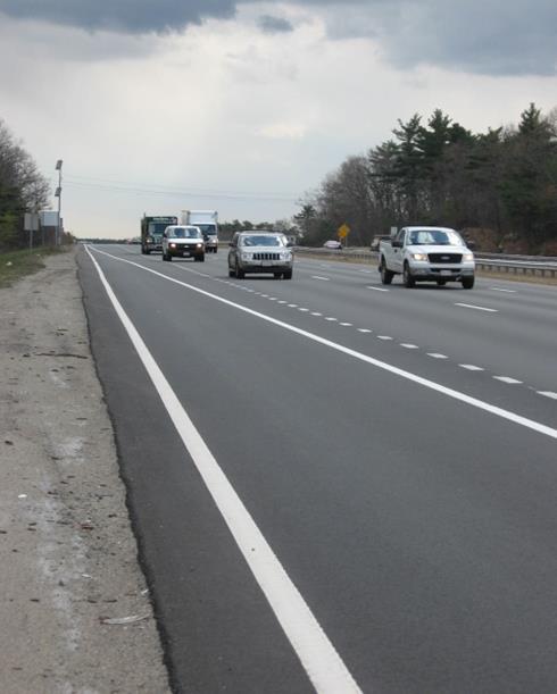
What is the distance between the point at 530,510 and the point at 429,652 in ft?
8.85

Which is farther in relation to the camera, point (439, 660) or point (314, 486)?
point (314, 486)

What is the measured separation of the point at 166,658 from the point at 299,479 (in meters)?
3.62

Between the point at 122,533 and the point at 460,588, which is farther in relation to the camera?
the point at 122,533

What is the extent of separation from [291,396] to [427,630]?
7528 mm

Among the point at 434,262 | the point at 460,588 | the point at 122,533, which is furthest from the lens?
the point at 434,262

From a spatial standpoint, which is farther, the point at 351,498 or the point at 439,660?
the point at 351,498

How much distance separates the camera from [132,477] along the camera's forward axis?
884 cm

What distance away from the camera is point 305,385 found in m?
13.9

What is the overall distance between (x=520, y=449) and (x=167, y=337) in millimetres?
10574

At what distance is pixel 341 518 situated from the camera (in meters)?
7.61

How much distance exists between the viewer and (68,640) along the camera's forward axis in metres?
5.37

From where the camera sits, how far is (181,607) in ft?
19.1

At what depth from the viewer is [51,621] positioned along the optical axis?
5598 millimetres

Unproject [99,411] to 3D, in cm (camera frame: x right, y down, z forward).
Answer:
(-161, 58, 1196)

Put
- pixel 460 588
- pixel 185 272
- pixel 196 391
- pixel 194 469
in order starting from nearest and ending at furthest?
pixel 460 588
pixel 194 469
pixel 196 391
pixel 185 272

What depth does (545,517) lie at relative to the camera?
7594mm

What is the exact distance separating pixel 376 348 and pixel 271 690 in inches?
537

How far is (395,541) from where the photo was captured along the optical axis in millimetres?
7066

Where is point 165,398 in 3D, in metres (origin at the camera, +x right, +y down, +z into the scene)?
(-1.09, 0.49, 12.81)

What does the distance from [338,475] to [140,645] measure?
3684mm

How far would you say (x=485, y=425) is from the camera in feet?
36.1

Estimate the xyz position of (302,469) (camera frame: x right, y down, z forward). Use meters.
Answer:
(0.17, 0.84, 9.09)
